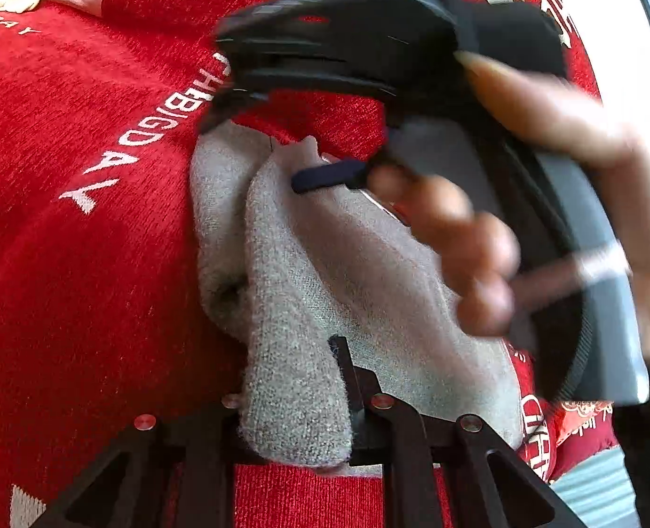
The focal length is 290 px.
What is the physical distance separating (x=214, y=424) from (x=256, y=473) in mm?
50

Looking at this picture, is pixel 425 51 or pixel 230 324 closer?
pixel 425 51

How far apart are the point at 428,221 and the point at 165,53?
1.039 feet

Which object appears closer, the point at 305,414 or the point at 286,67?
the point at 305,414

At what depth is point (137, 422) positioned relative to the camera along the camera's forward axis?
0.206 ft

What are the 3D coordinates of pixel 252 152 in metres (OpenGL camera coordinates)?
(-0.050, 0.079, -0.192)

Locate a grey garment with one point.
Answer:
(353,279)

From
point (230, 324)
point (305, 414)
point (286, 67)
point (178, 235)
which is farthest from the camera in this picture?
point (178, 235)

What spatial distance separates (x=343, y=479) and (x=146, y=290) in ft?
0.421

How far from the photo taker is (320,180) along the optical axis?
18.2 cm

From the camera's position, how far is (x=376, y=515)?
0.107 metres

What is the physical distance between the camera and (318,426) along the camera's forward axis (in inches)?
2.73

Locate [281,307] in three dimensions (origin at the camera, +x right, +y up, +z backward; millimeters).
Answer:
(-15, -15, -99)

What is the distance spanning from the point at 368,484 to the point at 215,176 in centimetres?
19.0

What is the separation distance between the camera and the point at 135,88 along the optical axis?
0.184m

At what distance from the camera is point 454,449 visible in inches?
2.50

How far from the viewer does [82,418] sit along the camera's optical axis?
6.4 centimetres

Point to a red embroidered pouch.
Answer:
[584,425]

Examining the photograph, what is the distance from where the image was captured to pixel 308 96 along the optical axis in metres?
0.259

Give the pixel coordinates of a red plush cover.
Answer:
(48, 232)
